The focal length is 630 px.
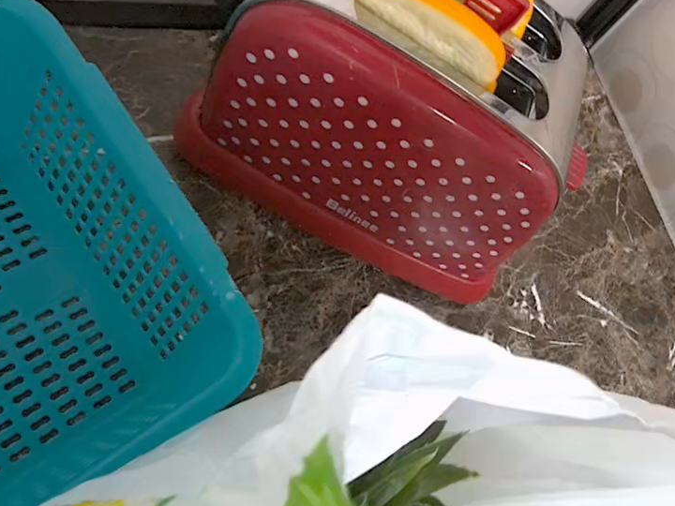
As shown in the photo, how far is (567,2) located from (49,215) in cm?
62.1

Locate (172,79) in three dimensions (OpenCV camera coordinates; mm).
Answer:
(-121, -133, 556)

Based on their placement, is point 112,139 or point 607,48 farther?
point 607,48

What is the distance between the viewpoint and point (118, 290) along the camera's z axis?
47.1 cm

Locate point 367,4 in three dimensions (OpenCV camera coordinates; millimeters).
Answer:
(20, -142, 384)

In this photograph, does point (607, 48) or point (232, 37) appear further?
point (607, 48)

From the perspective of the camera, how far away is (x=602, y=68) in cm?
81.4

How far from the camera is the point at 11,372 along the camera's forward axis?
17.87 inches

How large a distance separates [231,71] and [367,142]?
0.094 metres

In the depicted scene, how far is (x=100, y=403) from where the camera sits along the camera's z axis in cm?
46.5

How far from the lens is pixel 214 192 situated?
0.532m

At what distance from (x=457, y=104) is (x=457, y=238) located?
120 mm

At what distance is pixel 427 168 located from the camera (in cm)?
42.3

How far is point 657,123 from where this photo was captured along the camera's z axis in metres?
0.746

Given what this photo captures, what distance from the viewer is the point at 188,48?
57.2 centimetres

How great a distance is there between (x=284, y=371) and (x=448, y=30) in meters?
0.263

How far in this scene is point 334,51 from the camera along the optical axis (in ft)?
1.257

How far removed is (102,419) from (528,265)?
36.6 cm

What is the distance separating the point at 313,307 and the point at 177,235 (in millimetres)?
151

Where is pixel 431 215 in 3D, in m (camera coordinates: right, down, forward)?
(0.072, -0.026, 0.462)
